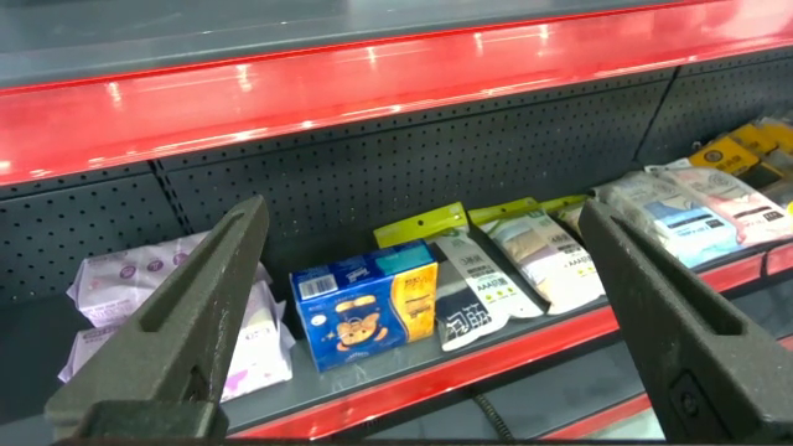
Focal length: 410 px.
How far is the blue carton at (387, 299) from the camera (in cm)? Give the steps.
Actual size: about 16.0 cm
Opposite edges: (302, 324), (436, 286)
Apparent size = sqrt((436 - 302)^2 + (324 - 286)^2) = 139 px
Distance from the camera = focal length * actual size / apparent size = 410 * 16.0 / 139 = 47.2 cm
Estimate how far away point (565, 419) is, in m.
0.861
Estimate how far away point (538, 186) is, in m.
0.763
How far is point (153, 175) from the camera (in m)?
0.544
